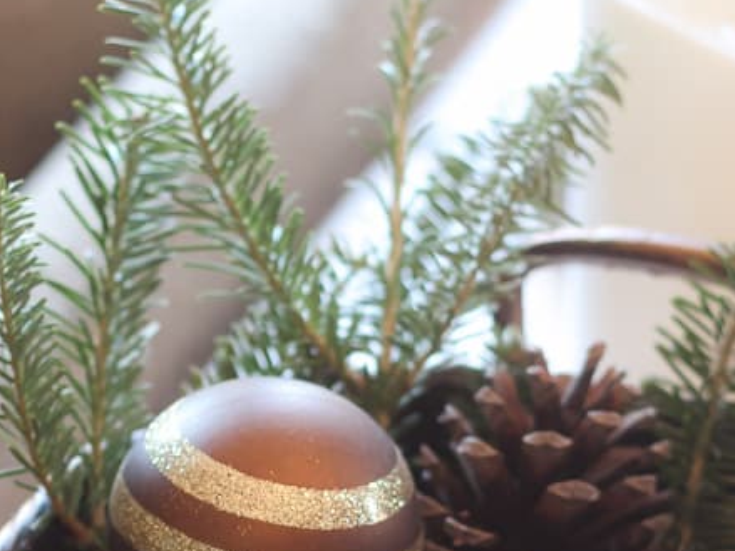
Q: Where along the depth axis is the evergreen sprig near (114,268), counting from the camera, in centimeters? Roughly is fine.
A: around 61 cm
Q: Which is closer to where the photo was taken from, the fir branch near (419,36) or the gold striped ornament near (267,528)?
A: the gold striped ornament
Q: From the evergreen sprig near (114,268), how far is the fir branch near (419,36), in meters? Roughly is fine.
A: around 0.12 m
